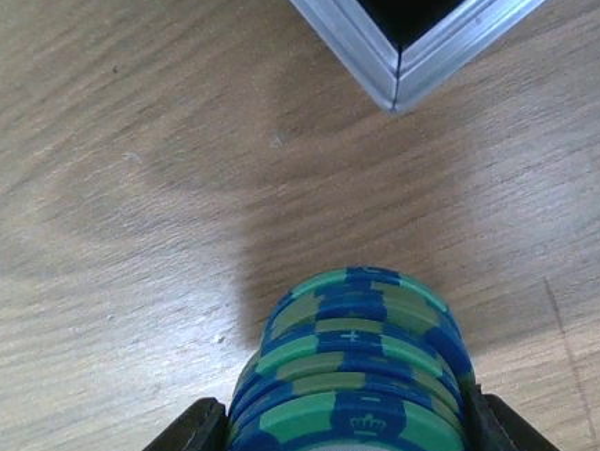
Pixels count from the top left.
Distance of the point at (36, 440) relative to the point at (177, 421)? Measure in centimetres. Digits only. 6.0
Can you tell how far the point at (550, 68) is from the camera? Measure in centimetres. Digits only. 8.2
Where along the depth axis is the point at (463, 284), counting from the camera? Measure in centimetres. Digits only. 9.8
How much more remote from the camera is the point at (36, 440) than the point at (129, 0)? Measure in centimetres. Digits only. 4.0
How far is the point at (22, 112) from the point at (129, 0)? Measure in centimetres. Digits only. 2.6
